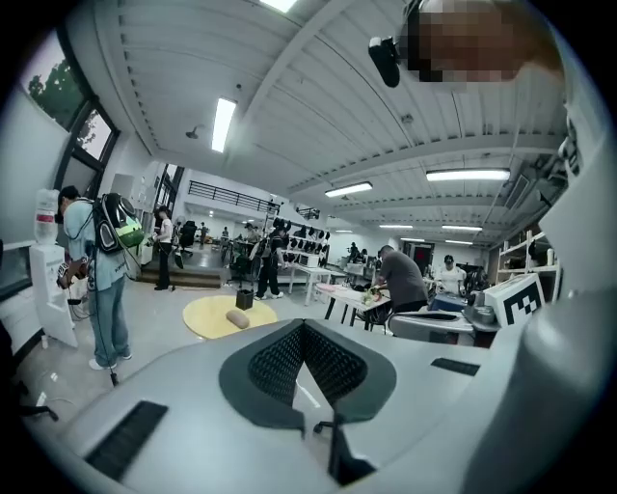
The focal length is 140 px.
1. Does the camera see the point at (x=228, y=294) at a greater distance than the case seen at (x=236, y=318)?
Yes.
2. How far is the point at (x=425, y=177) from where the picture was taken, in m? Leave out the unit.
2.158
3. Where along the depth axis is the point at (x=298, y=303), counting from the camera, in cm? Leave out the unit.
303.2
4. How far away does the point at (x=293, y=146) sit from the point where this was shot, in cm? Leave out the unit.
223.9
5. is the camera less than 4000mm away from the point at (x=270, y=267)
Yes.
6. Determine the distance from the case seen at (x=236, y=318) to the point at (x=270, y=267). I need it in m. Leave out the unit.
2.200
